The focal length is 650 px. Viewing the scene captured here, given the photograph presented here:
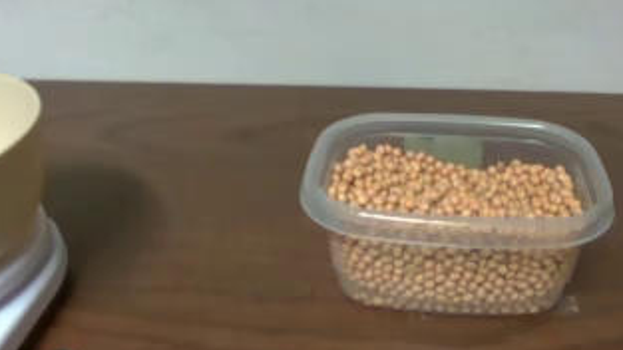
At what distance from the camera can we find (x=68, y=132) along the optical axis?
0.57 meters

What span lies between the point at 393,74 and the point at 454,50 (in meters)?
0.06

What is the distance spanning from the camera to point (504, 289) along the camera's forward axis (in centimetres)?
32.0

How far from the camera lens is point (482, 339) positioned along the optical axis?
0.33 metres

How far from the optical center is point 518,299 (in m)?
0.33

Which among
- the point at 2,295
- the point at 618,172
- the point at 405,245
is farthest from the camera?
the point at 618,172

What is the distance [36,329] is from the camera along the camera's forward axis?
1.186ft

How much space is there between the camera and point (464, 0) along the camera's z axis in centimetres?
56.7

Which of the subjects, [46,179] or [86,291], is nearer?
[86,291]

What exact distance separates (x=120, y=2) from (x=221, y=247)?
0.988 feet

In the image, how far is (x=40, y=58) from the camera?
64.7 centimetres

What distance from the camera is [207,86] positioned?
638mm

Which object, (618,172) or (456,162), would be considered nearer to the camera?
(456,162)

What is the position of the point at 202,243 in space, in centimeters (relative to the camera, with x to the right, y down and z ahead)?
(-6.7, 4.3, 41.8)

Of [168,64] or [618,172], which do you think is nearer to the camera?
[618,172]

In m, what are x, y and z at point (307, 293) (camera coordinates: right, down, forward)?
(-0.001, 0.067, 0.371)

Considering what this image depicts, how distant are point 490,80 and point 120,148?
0.33 metres

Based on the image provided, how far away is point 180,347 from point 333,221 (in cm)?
10.6

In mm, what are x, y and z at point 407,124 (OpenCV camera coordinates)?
(59, -31, 390)

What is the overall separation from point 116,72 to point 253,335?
382mm

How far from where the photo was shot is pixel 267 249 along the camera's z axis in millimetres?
407

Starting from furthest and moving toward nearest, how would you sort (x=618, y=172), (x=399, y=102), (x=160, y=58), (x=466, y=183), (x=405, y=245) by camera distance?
(x=160, y=58) > (x=399, y=102) > (x=618, y=172) > (x=466, y=183) > (x=405, y=245)

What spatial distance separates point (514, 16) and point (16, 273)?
1.455 ft
